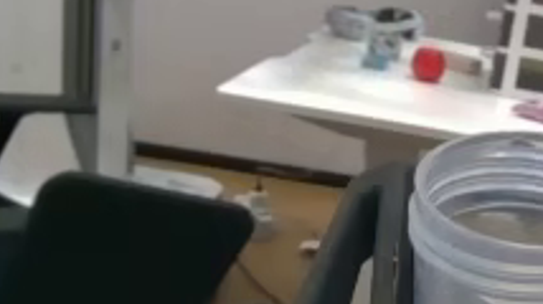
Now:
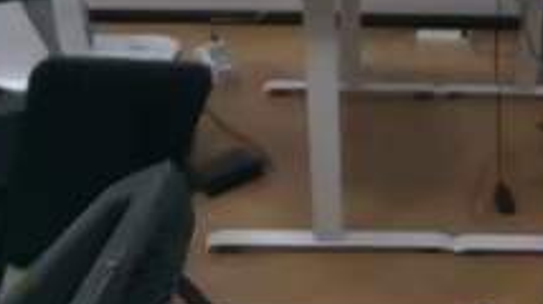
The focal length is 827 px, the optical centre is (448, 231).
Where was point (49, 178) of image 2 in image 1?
out of view
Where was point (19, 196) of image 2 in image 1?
out of view
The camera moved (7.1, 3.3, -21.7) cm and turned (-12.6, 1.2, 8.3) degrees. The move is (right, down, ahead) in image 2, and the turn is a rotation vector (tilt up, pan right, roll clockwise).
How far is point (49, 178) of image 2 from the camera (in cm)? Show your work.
In image 1: out of view, so can't triangulate
Depth by eye ≈ 113.2 cm
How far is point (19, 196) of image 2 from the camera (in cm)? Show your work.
In image 1: out of view, so can't triangulate
Depth by eye ≈ 112.6 cm
